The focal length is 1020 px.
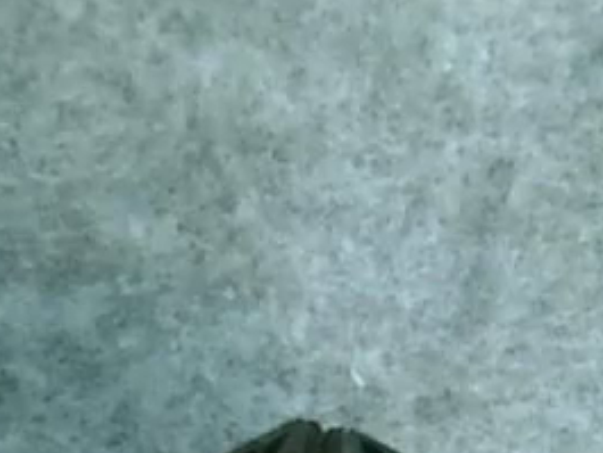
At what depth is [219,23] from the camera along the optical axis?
141mm

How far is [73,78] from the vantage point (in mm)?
140

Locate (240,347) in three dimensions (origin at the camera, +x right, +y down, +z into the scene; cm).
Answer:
(-0.8, 1.6, 13.6)

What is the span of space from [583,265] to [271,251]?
0.043 m

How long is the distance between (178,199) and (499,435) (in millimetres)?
53

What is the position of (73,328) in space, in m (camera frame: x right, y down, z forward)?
(-0.029, 0.013, 0.136)

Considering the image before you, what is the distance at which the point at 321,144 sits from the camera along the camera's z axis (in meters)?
0.140

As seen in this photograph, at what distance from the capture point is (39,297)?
136 mm

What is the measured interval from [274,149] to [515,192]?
0.034 m

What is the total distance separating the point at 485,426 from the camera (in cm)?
13.6

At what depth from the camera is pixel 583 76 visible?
5.61 inches

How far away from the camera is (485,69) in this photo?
14.2cm

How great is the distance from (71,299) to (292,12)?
0.048m

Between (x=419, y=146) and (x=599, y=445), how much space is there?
4.8 centimetres

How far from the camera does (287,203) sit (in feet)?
0.455

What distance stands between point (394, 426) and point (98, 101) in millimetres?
58

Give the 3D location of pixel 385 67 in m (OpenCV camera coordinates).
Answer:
(0.012, -0.022, 0.142)

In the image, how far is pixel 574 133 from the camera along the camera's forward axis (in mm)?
141
